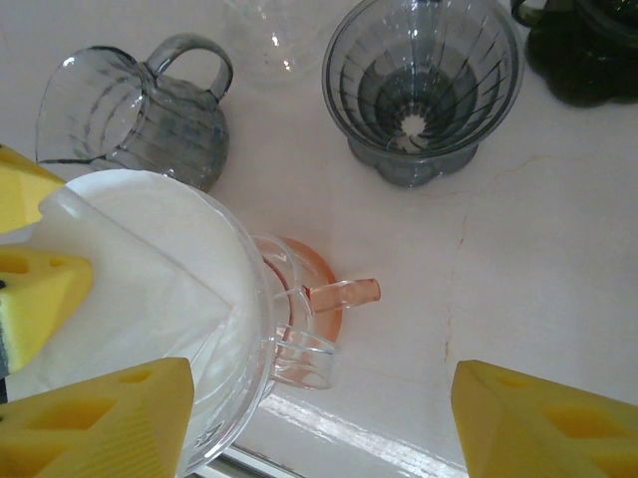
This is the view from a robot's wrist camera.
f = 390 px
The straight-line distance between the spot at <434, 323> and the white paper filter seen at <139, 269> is 0.202m.
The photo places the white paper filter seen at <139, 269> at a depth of 0.138m.
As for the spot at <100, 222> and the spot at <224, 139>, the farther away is the spot at <224, 139>.
